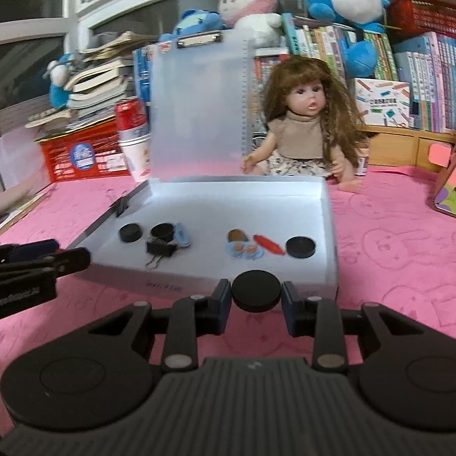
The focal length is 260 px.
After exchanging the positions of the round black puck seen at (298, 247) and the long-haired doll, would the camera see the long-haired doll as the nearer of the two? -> Yes
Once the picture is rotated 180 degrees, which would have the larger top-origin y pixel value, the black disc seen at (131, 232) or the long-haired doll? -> The long-haired doll
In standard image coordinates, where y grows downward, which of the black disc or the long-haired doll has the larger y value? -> The black disc
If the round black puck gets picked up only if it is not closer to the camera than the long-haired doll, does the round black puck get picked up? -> No
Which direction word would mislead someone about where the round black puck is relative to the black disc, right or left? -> Left
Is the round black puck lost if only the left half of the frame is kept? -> Yes
